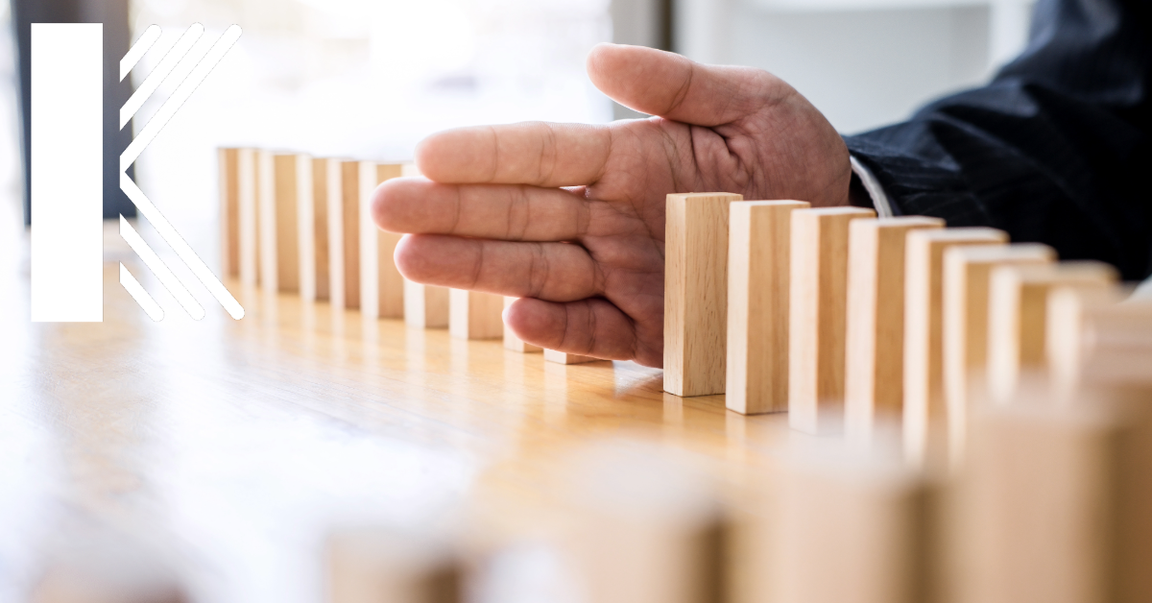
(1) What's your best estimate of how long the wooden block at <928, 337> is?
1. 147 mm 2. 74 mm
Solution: 2. 74 mm
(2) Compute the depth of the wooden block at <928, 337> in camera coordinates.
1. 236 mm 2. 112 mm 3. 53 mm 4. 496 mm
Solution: 4. 496 mm
